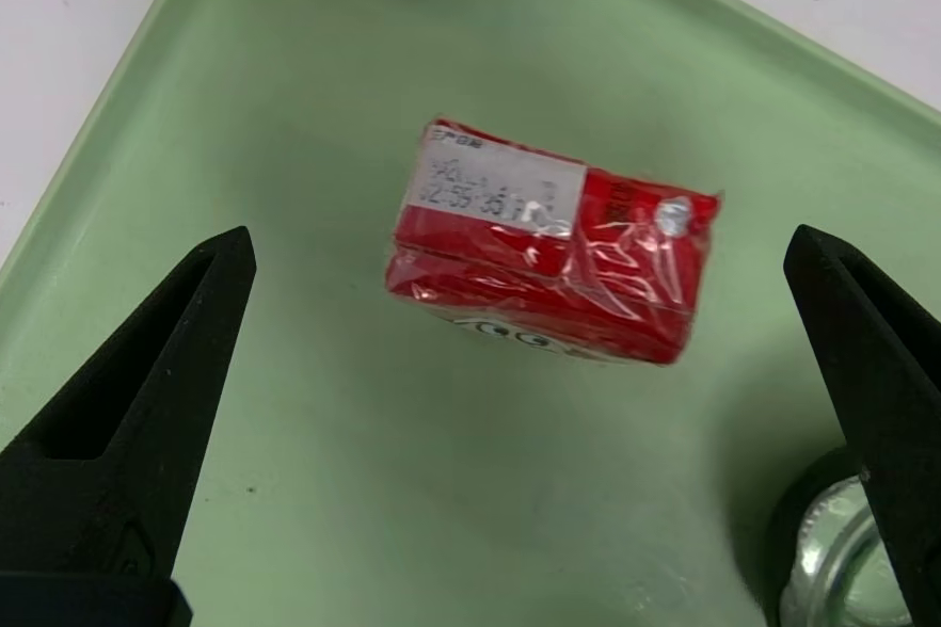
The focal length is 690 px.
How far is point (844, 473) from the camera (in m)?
0.160
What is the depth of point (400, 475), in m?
0.193
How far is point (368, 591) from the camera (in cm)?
19.3
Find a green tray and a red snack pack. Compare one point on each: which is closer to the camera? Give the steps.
Green tray: at (468, 488), depth ≈ 19.2 cm
Red snack pack: at (549, 248), depth ≈ 9.9 cm
Comparison: 9.9 < 19.2
Closer: red snack pack
